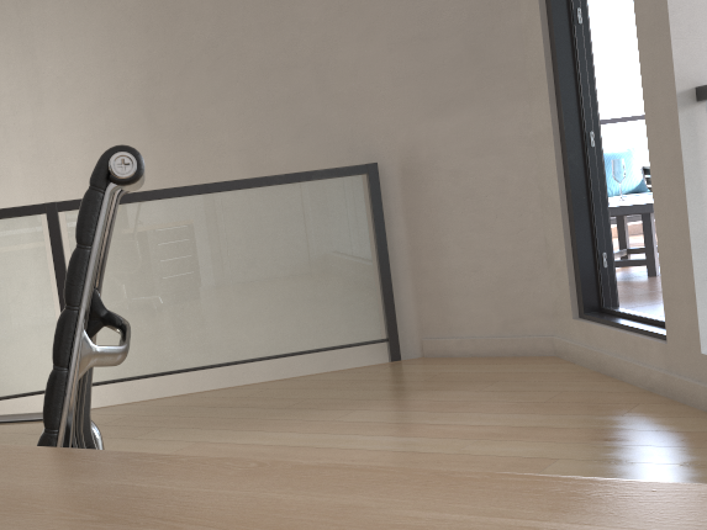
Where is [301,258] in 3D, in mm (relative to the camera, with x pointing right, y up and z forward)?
(-256, 33, 5412)

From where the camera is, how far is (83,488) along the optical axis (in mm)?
738

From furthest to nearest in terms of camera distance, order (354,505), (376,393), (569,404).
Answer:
(376,393)
(569,404)
(354,505)

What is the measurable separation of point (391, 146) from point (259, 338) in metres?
1.16

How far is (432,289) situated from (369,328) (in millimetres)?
374

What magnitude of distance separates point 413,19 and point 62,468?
4.73m

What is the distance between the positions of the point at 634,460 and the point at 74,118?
454cm

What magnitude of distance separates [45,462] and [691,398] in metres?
3.33

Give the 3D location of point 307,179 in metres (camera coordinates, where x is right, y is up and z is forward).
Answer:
(-0.22, 0.42, 5.37)

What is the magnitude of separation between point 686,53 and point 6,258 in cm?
319

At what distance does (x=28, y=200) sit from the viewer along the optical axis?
7051 mm

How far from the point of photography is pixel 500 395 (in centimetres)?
441

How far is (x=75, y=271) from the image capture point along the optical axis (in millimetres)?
1014

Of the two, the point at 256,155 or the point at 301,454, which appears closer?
the point at 301,454

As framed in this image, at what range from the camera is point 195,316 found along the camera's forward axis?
5330mm

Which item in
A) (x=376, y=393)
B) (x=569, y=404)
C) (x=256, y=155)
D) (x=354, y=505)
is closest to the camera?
(x=354, y=505)

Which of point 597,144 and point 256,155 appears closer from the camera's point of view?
point 597,144

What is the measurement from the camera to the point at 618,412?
3.88 meters

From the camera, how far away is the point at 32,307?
5.18 metres

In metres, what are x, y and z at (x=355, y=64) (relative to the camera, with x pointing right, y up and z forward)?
(0.01, 1.01, 5.53)

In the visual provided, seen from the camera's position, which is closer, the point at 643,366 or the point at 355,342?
the point at 643,366

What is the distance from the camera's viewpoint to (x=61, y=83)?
6.74m

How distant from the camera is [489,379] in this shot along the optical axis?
4762 mm
